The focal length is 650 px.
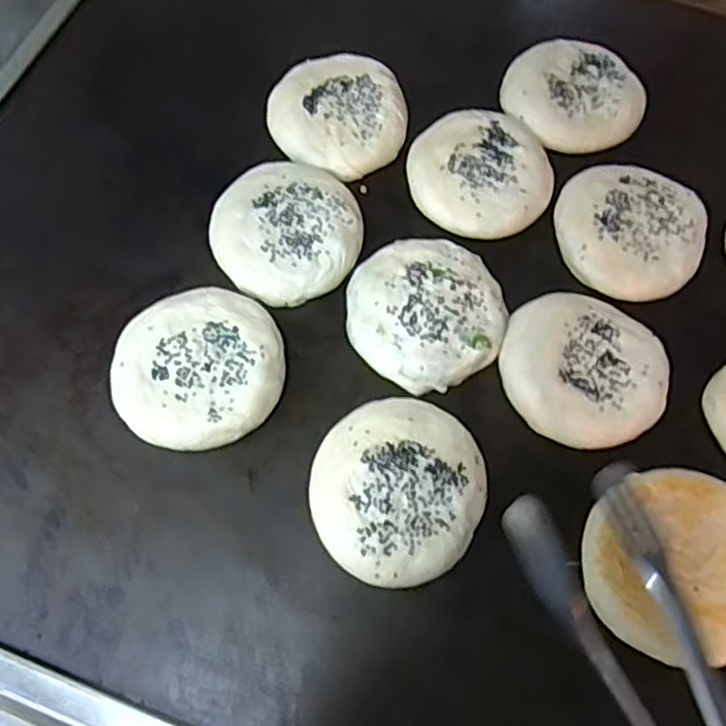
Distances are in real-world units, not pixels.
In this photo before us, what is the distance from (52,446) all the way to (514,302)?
1.194 ft

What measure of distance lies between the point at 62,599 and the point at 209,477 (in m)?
0.12

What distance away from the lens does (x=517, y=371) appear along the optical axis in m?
0.48

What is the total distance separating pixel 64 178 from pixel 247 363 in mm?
245

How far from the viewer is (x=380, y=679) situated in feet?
1.37

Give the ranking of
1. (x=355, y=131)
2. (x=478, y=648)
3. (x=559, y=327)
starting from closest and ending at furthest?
(x=478, y=648) → (x=559, y=327) → (x=355, y=131)

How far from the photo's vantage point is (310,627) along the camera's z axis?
0.43 m

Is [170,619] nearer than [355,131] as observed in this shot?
Yes

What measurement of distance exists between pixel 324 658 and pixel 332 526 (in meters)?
0.08

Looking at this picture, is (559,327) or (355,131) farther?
(355,131)

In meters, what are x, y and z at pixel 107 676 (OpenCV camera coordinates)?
(-0.162, 0.199, 0.415)

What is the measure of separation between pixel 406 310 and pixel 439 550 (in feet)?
0.57

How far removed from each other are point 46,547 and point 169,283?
0.21 meters

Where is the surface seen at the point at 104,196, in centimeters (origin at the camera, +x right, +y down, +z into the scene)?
(-21.9, -14.1, 55.2)

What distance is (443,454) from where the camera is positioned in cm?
45.0

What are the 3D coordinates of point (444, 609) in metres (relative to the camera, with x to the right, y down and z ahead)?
(0.054, 0.163, 0.431)

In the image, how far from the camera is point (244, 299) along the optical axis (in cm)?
49.8

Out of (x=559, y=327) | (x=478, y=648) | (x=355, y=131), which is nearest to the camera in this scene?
(x=478, y=648)

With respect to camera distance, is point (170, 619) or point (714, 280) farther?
point (714, 280)

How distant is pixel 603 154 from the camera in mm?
582

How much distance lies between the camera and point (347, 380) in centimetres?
48.8

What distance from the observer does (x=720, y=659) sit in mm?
406

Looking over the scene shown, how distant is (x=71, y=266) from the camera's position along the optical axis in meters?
0.53
